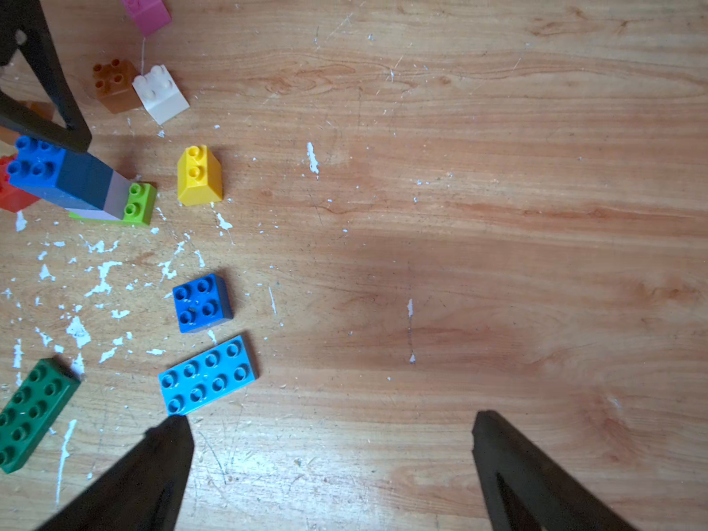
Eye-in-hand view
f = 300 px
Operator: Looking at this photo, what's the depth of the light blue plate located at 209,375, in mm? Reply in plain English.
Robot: In camera coordinates, the light blue plate located at 209,375 has a depth of 205 millimeters.
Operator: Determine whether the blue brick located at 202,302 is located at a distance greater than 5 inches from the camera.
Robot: yes
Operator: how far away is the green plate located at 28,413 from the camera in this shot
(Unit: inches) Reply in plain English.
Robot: The camera is separated from the green plate located at 28,413 by 7.5 inches.
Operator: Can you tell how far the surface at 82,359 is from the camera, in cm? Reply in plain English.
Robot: The depth of the surface at 82,359 is 21.2 centimeters.
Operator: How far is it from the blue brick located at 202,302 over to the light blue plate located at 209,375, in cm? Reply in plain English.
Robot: The estimated distance from the light blue plate located at 209,375 to the blue brick located at 202,302 is 4.8 centimeters.
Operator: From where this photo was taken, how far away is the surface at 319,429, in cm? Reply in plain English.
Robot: Seen from the camera, the surface at 319,429 lies at a depth of 21.0 centimeters.
